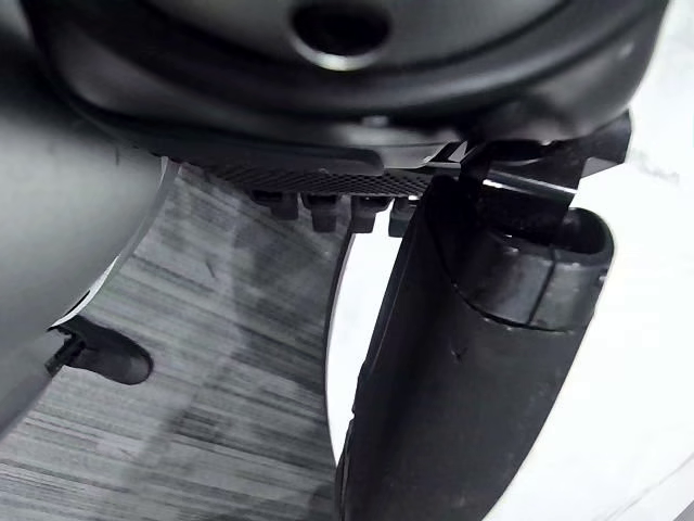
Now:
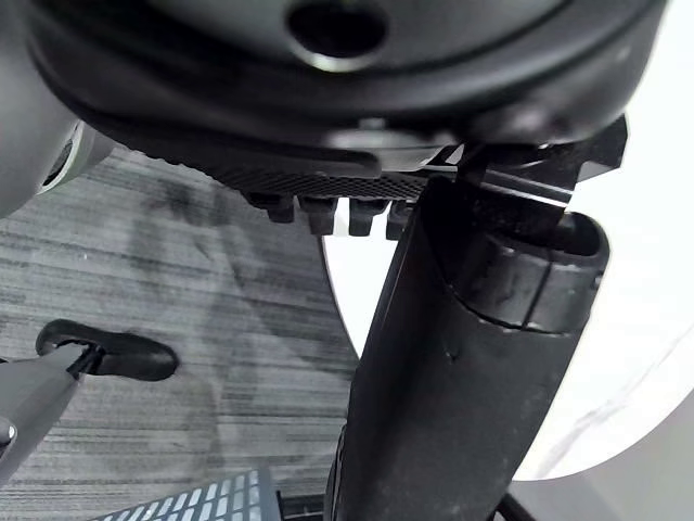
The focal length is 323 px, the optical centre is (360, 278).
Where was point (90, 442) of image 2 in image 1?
[41, 428]
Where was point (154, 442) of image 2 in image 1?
[104, 444]
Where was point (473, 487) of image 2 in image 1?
on the gripper
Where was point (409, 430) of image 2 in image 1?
on the gripper
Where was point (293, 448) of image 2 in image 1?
[240, 485]
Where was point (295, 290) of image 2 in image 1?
[288, 327]
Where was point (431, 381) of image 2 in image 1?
on the gripper
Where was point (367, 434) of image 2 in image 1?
on the gripper
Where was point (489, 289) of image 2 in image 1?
on the gripper
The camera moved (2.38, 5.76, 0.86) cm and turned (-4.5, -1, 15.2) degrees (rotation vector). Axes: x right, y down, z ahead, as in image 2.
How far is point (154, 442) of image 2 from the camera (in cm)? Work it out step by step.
In image 1: (104, 444)
Lens distortion: small
Without the rotation = (104, 444) rotated by (4.5, 1, -15.2) degrees = (170, 468)
Parallax in y = 468 - 442 = 26 px
Pixels from centre = 468 - 278 = 190 px
Depth = (focal length * move down - pixels from centre * move ahead) / parallax = (323 * 5.76 - 190 * 0.86) / 26 = (1860.48 - 163.4) / 26 = 1697.08 / 26 = 65.3 cm
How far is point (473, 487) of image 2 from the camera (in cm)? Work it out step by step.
In image 1: it moves with the camera, so can't triangulate
Depth by eye ≈ 5.9 cm
